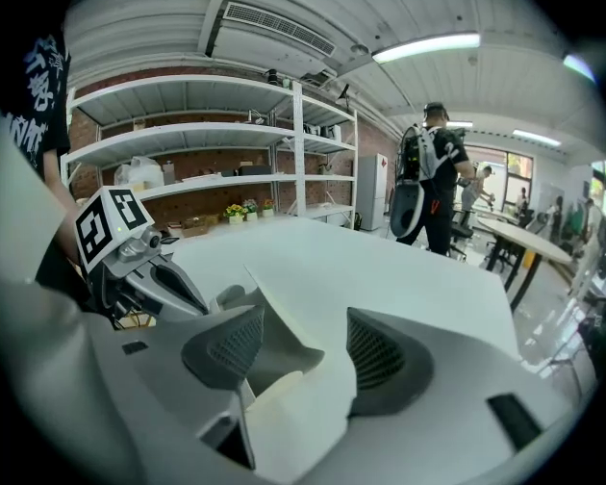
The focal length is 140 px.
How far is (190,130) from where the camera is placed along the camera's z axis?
719 mm

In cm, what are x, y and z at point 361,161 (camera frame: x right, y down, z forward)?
(114.0, -159.0, 249.9)

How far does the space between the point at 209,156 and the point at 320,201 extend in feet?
6.05

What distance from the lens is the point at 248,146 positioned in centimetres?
149.5

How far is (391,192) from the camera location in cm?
397.8

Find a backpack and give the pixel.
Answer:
(410, 201)

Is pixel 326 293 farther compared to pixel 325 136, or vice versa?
pixel 325 136

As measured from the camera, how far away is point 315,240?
0.46 m

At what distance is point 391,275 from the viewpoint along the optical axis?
0.27 m

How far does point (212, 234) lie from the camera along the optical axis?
108.2 centimetres

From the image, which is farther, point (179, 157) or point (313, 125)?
point (313, 125)

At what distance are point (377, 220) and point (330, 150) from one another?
1758 millimetres

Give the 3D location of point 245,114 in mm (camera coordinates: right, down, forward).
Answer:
(-700, -1543, 1346)

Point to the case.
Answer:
[279, 357]

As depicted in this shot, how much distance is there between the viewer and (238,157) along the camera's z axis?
1517 mm

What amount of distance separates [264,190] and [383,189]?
237.3cm

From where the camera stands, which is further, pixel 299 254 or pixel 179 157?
pixel 179 157

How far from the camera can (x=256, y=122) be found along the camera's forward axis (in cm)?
114.2

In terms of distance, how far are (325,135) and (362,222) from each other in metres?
1.89
